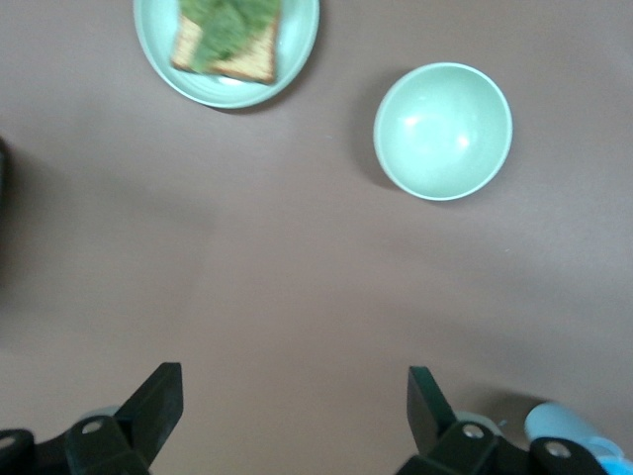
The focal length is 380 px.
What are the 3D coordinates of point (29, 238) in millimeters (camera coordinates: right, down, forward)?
(-380, -4, 497)

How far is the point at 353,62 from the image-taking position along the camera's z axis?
1.413 ft

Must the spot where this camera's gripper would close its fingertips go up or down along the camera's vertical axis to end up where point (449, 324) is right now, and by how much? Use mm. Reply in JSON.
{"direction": "down", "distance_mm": 40}

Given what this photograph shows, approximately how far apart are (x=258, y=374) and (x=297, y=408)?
0.227 feet

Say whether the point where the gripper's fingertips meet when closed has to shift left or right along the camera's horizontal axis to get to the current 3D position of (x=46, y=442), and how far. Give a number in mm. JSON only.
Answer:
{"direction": "left", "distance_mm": 65}

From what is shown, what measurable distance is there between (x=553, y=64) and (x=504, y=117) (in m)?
0.105

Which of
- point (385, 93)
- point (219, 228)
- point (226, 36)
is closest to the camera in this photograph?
point (226, 36)

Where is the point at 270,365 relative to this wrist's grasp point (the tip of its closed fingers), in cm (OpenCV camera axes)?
(-5.4, 10.0, 33.8)

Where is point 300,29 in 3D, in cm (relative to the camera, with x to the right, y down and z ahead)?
(-2.1, -23.3, 41.7)

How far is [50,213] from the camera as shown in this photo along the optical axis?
19.21 inches

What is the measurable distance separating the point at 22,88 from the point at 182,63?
0.701 ft

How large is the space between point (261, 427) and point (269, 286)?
0.654 feet

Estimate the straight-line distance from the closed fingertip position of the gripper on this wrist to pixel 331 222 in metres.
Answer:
0.313

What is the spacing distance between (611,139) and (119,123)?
1.874ft

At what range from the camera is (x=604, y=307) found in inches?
17.99

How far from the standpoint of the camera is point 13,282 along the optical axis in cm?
50.9

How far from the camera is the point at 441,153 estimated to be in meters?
0.429

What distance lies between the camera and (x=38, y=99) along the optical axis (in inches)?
18.25

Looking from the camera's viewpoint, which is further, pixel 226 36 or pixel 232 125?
pixel 232 125

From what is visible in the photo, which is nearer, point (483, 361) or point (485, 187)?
point (485, 187)

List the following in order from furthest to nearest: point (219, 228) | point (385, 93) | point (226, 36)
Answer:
point (219, 228), point (385, 93), point (226, 36)

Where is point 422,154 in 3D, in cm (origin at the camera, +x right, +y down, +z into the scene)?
(11.7, -9.8, 43.2)

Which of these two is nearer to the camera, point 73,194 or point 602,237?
point 602,237

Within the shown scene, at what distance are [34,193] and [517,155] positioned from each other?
594mm

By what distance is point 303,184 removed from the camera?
0.459m

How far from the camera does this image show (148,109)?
1.497 feet

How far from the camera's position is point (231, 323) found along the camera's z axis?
1.626ft
